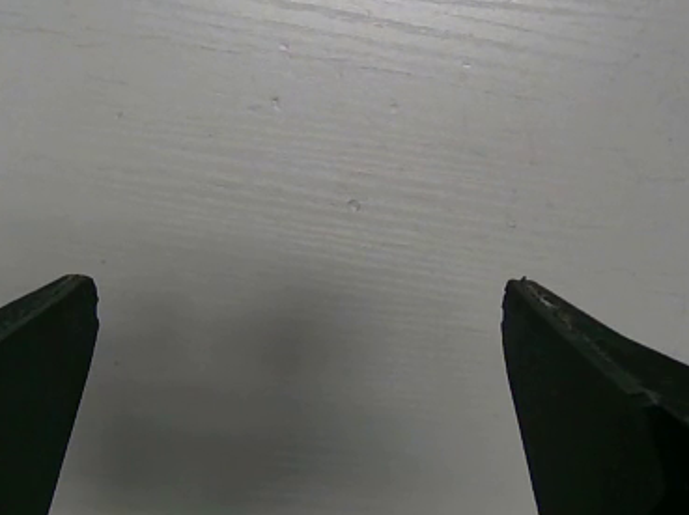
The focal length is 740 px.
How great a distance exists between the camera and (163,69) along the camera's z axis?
230 millimetres

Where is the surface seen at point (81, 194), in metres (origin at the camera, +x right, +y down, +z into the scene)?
(-0.086, -0.021, 0.237)

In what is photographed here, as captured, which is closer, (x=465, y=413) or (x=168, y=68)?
(x=168, y=68)

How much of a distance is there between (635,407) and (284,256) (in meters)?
0.170

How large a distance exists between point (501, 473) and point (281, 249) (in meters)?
0.115

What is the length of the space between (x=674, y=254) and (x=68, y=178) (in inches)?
8.19

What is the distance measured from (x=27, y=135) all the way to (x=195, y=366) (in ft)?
0.311

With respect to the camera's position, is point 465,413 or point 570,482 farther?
point 465,413

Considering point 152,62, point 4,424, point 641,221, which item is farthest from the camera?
point 641,221

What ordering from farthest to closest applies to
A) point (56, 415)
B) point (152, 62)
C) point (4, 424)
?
point (152, 62)
point (56, 415)
point (4, 424)

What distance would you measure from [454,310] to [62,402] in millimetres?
153

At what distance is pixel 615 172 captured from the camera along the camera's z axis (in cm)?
25.0

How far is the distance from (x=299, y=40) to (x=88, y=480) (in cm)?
16.9

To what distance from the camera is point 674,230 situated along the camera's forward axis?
0.256 metres

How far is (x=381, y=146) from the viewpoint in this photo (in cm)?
24.1

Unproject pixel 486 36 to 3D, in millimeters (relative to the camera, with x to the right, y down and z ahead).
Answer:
(46, -72, 236)

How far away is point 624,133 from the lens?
24.7 centimetres

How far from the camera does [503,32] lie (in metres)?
0.237

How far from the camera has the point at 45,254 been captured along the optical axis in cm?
24.0

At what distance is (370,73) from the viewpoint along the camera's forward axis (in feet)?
0.774

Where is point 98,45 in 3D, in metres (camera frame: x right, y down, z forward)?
(-0.078, -0.067, 0.227)

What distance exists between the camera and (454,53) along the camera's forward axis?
23.7 cm
